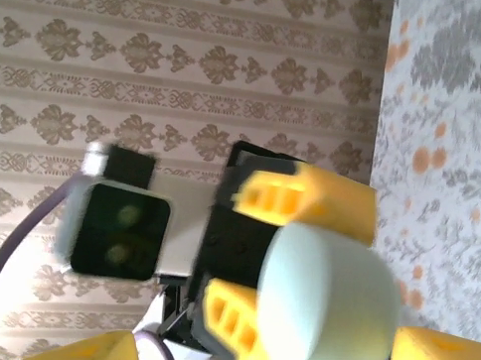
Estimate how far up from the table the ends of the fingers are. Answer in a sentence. The tips are 325 mm up.
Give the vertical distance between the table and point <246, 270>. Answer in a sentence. It's 311 mm up.
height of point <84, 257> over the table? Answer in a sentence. It's 384 mm up.
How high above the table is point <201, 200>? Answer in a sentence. It's 335 mm up.
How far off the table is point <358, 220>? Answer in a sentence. It's 289 mm up.
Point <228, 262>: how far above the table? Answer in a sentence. Its height is 321 mm.
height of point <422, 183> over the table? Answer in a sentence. It's 0 mm up.
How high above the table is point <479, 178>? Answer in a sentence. Its height is 0 mm.
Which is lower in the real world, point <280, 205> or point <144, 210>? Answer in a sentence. Point <280, 205> is lower.
